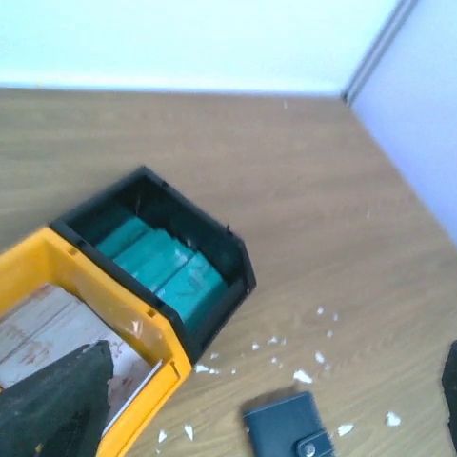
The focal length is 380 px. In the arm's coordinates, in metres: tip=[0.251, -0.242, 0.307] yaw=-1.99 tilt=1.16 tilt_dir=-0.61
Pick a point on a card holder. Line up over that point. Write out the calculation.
Card holder: at (285, 427)
Spot straight below the gripper: below the image
Offset right in the image ≈ 0.128 m
Offset up in the image ≈ 0.046 m
Image right, in the arm's axes = (cos(yaw), sin(yaw)) = (cos(-1.99), sin(-1.99)) = (-0.407, -0.913)
Image up, in the arm's axes = (-sin(yaw), cos(yaw)) = (0.913, -0.407)
Move = offset right × image right + offset up × image up = 0.128 × (-0.407, -0.913) + 0.046 × (0.913, -0.407) = (-0.010, -0.136) m
Target = tip + move = (0.251, -0.242) + (-0.010, -0.136) = (0.241, -0.378) m
Length of the move = √((-0.010)² + (-0.136)²) = 0.136 m
Lined up to begin with (within 0.02 m)? 0.136 ≥ 0.02, so no
